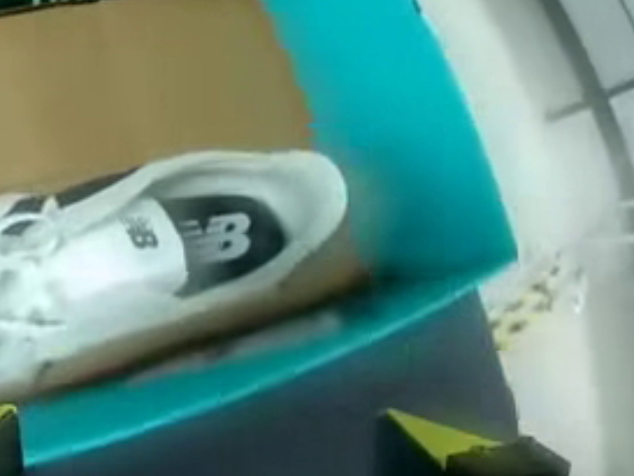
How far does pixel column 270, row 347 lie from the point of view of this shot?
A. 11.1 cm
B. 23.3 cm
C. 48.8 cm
B
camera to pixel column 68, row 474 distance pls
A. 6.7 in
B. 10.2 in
B
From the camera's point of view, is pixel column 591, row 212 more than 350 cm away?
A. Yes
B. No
B
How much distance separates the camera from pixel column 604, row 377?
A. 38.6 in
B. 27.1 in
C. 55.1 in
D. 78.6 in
D
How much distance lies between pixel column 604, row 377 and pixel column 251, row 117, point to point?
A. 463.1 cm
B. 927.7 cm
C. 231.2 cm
C
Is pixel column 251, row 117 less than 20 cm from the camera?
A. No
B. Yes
A
